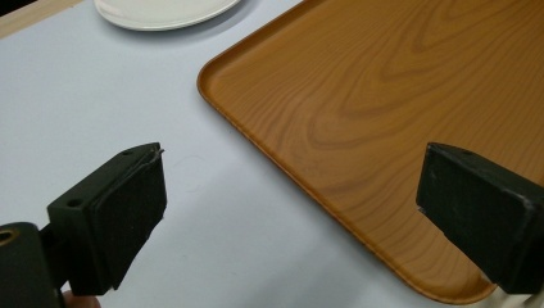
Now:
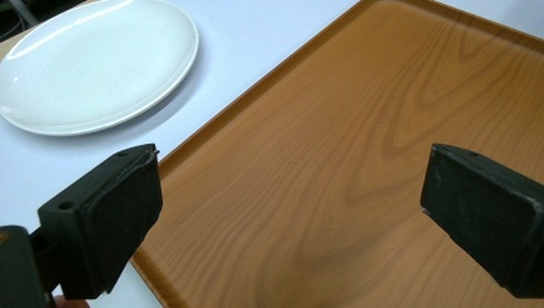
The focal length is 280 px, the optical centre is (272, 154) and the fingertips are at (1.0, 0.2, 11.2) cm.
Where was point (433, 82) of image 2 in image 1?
[459, 3]
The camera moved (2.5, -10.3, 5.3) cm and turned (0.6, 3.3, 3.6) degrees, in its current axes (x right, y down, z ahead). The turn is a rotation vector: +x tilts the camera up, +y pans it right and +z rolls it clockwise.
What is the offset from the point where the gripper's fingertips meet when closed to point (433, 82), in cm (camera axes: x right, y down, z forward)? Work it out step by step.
In image 1: (459, 3)
Lens distortion: small
Without the rotation = (459, 3) rotated by (-0.6, -3.3, -3.6) degrees = (426, 1)
Parallax in y = 1 - 82 = -81 px
Pixels from centre = 1 - 154 = -153 px
Depth = (focal length * move down - pixels from centre * move ahead) / parallax = (280 * (-10.3) - (-153) * 5.3) / (-81) = (-2884 - (-810.9)) / (-81) = -2073.1 / (-81) = 25.6 cm
Right of the camera ≈ 14.9 cm
Down from the camera ≈ -6.6 cm
Offset = (right, down, depth) - fingertips = (14.9, -6.6, 25.6) - (1.0, 0.2, 11.2) = (13.9, -6.8, 14.4) cm
Between the fingers? no
